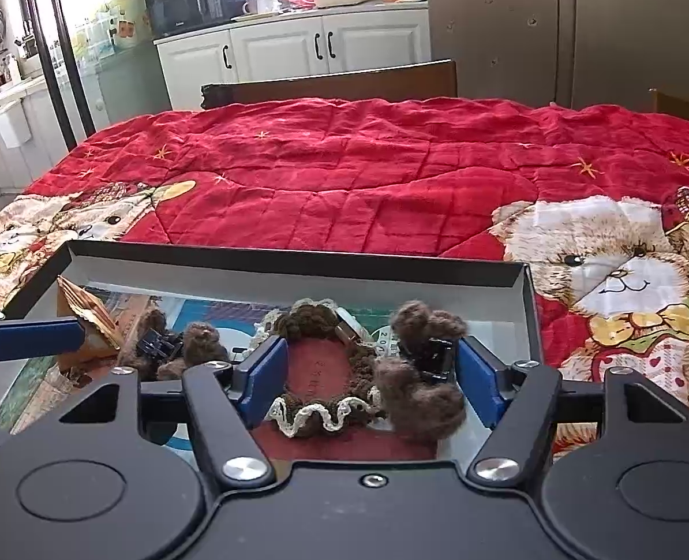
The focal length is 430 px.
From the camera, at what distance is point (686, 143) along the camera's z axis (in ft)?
1.12

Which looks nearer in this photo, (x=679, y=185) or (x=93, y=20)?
(x=679, y=185)

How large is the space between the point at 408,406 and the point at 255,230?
216 millimetres

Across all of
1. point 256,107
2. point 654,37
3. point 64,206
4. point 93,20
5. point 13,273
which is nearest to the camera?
point 13,273

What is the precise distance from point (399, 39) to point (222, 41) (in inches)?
31.56

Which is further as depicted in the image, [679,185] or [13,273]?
[13,273]

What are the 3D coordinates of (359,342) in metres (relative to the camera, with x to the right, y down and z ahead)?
(0.007, 0.030, 0.207)

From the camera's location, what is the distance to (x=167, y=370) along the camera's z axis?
0.18 m

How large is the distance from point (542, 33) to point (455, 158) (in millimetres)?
987

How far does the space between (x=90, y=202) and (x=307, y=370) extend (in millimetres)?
359

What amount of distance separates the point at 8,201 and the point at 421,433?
363.2cm

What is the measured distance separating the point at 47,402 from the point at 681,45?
5.102 ft

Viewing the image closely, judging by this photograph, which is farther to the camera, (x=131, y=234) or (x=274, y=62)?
(x=274, y=62)

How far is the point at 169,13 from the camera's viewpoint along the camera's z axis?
5.449ft

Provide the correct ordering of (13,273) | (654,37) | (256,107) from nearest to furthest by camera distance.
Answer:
(13,273), (256,107), (654,37)

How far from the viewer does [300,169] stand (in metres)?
0.39

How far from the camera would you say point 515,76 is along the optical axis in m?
1.11

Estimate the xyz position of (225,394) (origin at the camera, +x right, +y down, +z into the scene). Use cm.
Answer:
(-2.4, 2.3, 8.3)

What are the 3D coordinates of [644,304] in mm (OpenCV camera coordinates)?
(178, 19, 211)

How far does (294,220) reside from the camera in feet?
1.08

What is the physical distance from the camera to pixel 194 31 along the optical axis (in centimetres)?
164.3

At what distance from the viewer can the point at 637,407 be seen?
2.84 inches

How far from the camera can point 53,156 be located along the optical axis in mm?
2174
